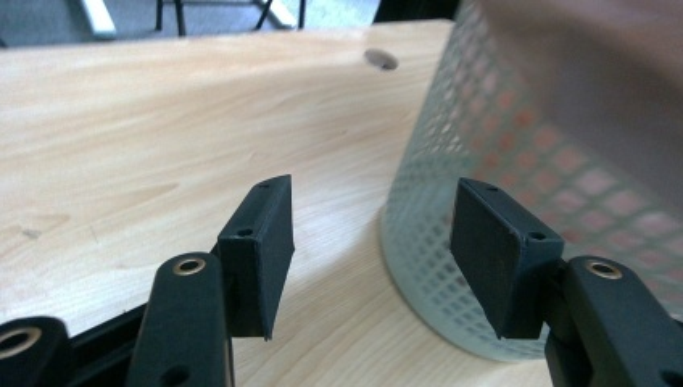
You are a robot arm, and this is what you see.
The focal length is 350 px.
[request] Of the spot at pixel (580, 292) and the spot at pixel (438, 49), which has the smaller depth?
[reply] spot at pixel (580, 292)
[request] Quick one: depth of the spot at pixel (514, 83) in cm? A rough figure will do.
[reply] 14
[request] distance camera the spot at pixel (393, 78)
Measure in cm. A rough figure will do.
[reply] 47
